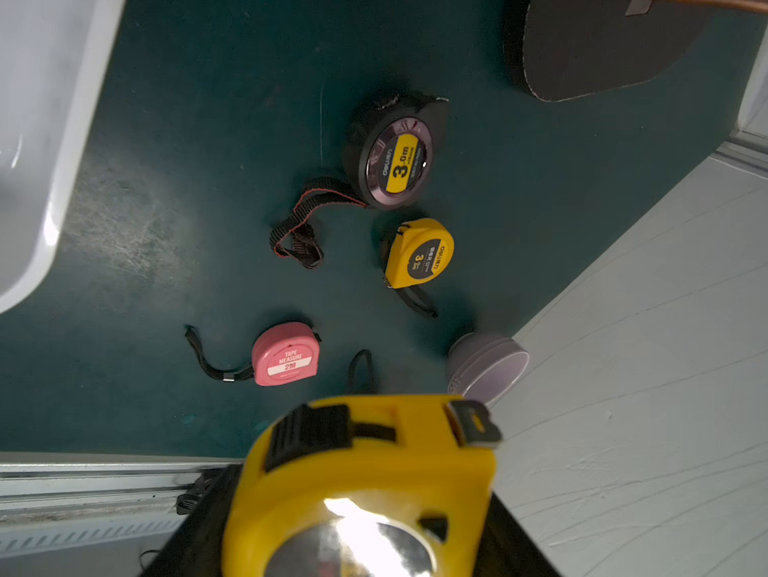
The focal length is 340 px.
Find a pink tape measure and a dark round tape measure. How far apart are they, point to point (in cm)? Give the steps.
Pink tape measure: pixel (288, 346), depth: about 28.9 cm
Dark round tape measure: pixel (396, 130), depth: about 19.7 cm
Difference across the image: about 15.2 cm
Depth difference = 28.9 - 19.7 = 9.2 cm
Straight-line distance = sqrt(difference across the image^2 + depth difference^2) = sqrt(15.2^2 + 9.2^2) = 17.8 cm
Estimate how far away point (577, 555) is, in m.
0.464
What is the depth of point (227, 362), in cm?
29.4
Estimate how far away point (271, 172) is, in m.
0.212
